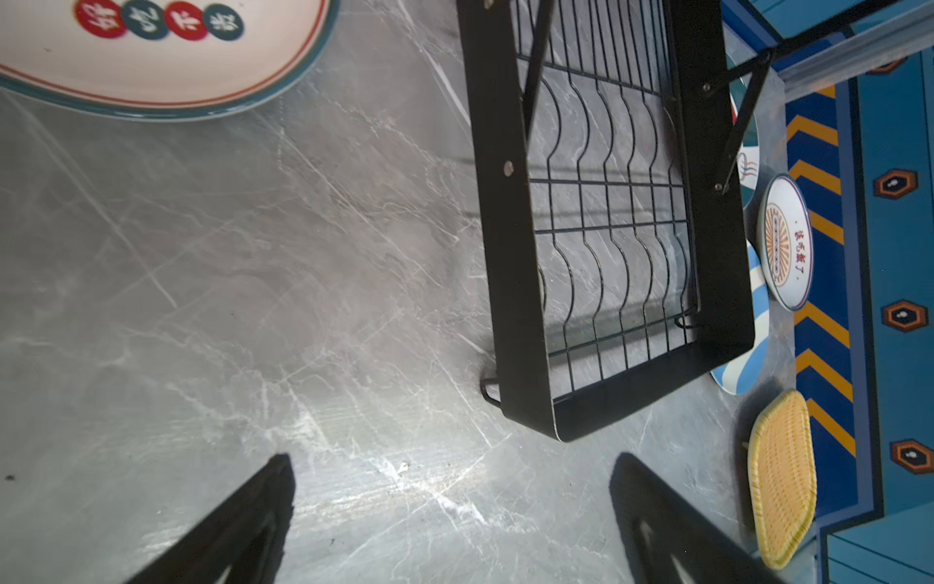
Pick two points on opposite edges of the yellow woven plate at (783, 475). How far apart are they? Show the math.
True size ≈ 20.8 cm
Opposite edges: (773, 401), (791, 557)
Apparent size = √((791 - 773)² + (557 - 401)²) = 157 px
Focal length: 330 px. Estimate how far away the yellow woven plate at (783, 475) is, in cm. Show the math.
Distance = focal length × true size / apparent size = 330 × 20.8 / 157 = 43.7 cm
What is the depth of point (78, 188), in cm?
15.0
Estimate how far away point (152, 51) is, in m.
0.160
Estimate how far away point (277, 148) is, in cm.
19.1
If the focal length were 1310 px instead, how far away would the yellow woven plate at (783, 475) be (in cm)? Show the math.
Distance = focal length × true size / apparent size = 1310 × 20.8 / 157 = 173.6 cm
